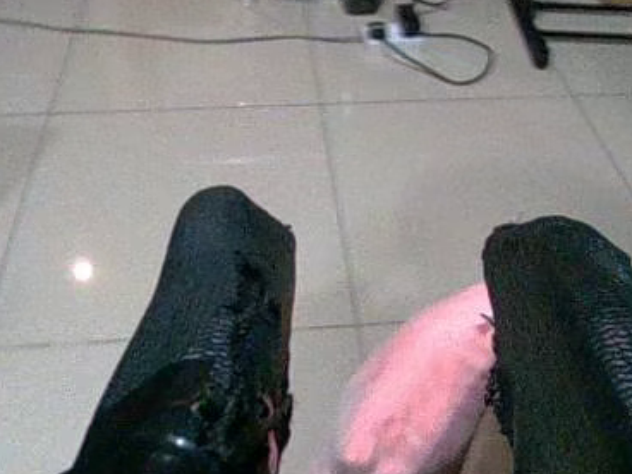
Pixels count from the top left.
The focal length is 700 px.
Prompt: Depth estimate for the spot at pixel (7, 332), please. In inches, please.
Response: Approximately 42.7 in.

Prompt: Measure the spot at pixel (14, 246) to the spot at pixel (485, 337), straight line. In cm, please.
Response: It comes to 84.1 cm.

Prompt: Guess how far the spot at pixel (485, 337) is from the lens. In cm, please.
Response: It's about 67.1 cm away.

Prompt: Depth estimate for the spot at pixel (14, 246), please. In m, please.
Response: It's roughly 1.187 m from the lens.

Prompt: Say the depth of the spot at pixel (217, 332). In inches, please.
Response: The depth is 2.6 in.

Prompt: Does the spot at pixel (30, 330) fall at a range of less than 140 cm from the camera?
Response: Yes.

